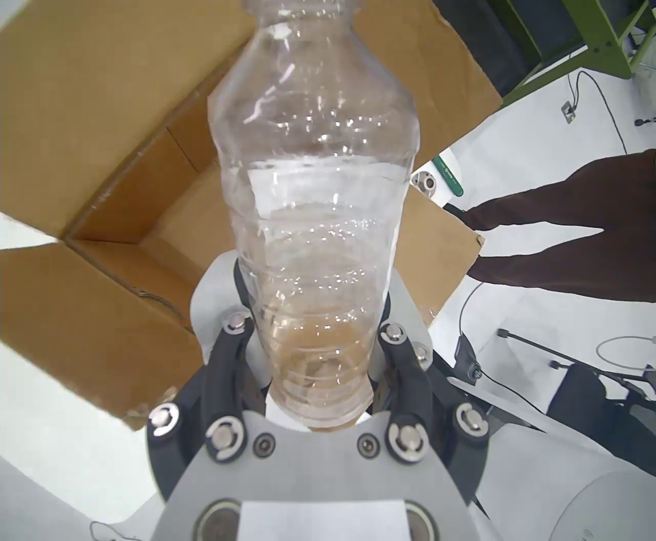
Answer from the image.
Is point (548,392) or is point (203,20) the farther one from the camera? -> point (548,392)
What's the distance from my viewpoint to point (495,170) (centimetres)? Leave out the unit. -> 131.3
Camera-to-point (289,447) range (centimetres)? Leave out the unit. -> 5.9
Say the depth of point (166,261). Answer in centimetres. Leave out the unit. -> 38.0
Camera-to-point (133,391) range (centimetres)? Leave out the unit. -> 15.6
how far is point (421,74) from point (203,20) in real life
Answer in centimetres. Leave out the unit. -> 21.5
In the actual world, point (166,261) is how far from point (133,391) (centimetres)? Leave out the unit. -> 27.1
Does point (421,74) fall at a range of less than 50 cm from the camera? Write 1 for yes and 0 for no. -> 1
